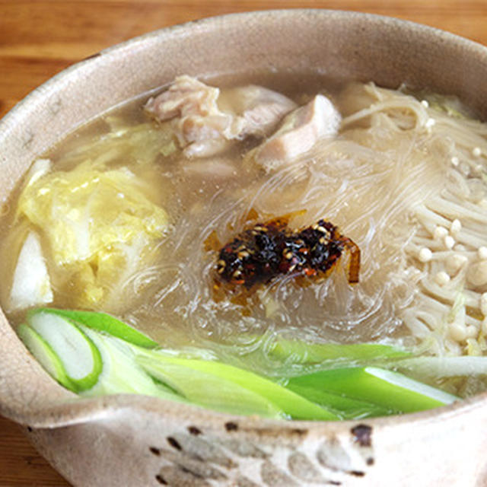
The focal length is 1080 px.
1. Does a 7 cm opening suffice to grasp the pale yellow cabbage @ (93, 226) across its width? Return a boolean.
true
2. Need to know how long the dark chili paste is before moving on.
5 cm
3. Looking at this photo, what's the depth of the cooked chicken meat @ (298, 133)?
43 cm
